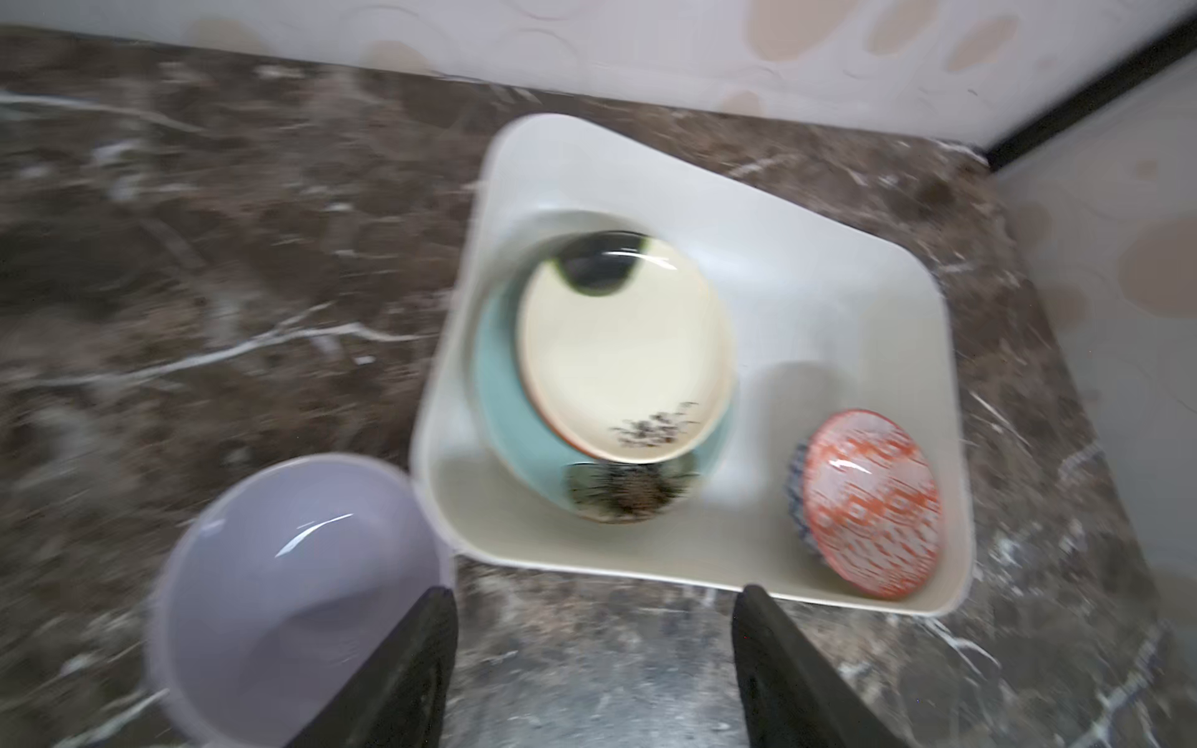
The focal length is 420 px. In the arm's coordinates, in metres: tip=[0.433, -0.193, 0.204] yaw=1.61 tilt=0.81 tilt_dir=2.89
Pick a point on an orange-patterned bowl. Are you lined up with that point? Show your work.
Orange-patterned bowl: at (870, 497)
Going straight down, the gripper lands at: (520, 564)
Error right in the picture ≈ 0.283 m
Error up in the picture ≈ 0.032 m
Picture right, in the arm's axes = (cos(yaw), sin(yaw)) = (cos(1.61), sin(1.61)) = (-0.039, 0.999)
Picture up, in the arm's axes = (-sin(yaw), cos(yaw)) = (-0.999, -0.039)
Move = error right × picture right + error up × picture up = 0.283 × (-0.039, 0.999) + 0.032 × (-0.999, -0.039) = (-0.043, 0.281) m
Target = tip + move = (0.433, -0.193) + (-0.043, 0.281) = (0.390, 0.088) m
Length of the move = √((-0.043)² + 0.281²) = 0.284 m
Lined up (within 0.02 m)? 0.284 ≥ 0.02, so no
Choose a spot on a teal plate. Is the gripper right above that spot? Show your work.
Teal plate: at (533, 453)
Going straight down, the gripper lands at: (520, 564)
Error right in the picture ≈ 0.014 m
Error up in the picture ≈ 0.056 m
Picture right, in the arm's axes = (cos(yaw), sin(yaw)) = (cos(1.61), sin(1.61)) = (-0.039, 0.999)
Picture up, in the arm's axes = (-sin(yaw), cos(yaw)) = (-0.999, -0.039)
Move = error right × picture right + error up × picture up = 0.014 × (-0.039, 0.999) + 0.056 × (-0.999, -0.039) = (-0.056, 0.012) m
Target = tip + move = (0.433, -0.193) + (-0.056, 0.012) = (0.377, -0.181) m
Length of the move = √((-0.056)² + 0.012²) = 0.057 m
Lined up (within 0.02 m)? 0.057 ≥ 0.02, so no
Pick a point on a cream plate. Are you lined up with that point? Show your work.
Cream plate: at (625, 349)
Going straight down, the gripper lands at: (520, 564)
Error right in the picture ≈ 0.074 m
Error up in the picture ≈ 0.124 m
Picture right, in the arm's axes = (cos(yaw), sin(yaw)) = (cos(1.61), sin(1.61)) = (-0.039, 0.999)
Picture up, in the arm's axes = (-sin(yaw), cos(yaw)) = (-0.999, -0.039)
Move = error right × picture right + error up × picture up = 0.074 × (-0.039, 0.999) + 0.124 × (-0.999, -0.039) = (-0.127, 0.069) m
Target = tip + move = (0.433, -0.193) + (-0.127, 0.069) = (0.306, -0.124) m
Length of the move = √((-0.127)² + 0.069²) = 0.145 m
Lined up (within 0.02 m)? 0.145 ≥ 0.02, so no
